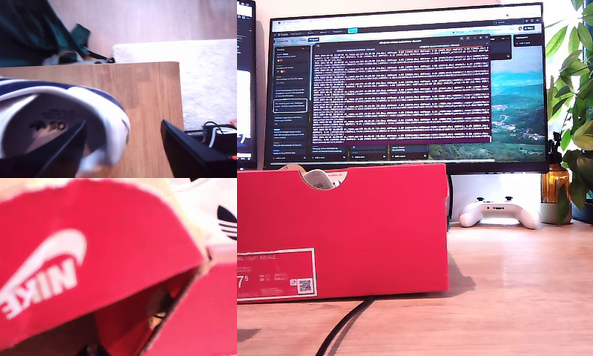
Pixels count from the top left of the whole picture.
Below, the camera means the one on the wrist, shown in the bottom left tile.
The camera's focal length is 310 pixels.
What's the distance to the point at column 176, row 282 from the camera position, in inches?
~3.2 inches
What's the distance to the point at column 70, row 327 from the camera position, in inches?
~7.2 inches
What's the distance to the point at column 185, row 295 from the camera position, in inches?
~3.2 inches
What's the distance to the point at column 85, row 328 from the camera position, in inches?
~7.3 inches
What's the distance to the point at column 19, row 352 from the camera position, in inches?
~6.6 inches
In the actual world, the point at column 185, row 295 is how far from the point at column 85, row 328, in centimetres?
~11.5 centimetres
